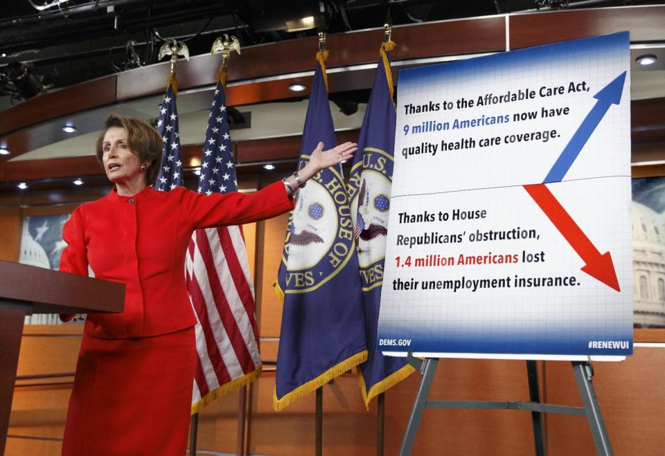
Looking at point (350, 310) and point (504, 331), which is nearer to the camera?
point (504, 331)

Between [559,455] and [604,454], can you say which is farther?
[559,455]

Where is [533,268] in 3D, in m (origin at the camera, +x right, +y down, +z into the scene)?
(0.61, 0.12, 2.04)

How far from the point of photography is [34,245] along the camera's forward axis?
18.8 ft

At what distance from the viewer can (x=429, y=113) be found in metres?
2.40

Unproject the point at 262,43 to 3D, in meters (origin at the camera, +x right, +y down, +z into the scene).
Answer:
(-0.44, -1.15, 4.17)

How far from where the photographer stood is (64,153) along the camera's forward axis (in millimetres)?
5949

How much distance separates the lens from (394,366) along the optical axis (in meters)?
2.97

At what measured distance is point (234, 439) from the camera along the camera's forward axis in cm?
470

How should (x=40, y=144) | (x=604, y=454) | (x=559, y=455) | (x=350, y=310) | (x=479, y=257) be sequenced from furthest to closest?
(x=40, y=144), (x=559, y=455), (x=350, y=310), (x=479, y=257), (x=604, y=454)

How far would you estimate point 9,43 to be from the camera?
4.28m

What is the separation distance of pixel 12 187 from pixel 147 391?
432 centimetres

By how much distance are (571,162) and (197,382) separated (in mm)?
2084

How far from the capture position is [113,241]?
209cm

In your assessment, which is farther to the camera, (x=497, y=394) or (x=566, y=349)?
(x=497, y=394)

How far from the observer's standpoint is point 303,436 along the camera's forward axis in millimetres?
4539

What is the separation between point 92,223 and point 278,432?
290 cm

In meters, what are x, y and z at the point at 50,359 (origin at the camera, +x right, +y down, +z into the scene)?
(-2.25, 1.05, 5.35)

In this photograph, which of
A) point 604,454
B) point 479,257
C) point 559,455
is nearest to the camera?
point 604,454

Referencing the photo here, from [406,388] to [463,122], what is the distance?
2.43 meters

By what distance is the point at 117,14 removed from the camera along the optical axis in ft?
13.2

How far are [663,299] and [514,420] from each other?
115 centimetres

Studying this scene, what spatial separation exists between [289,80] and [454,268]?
1800 millimetres
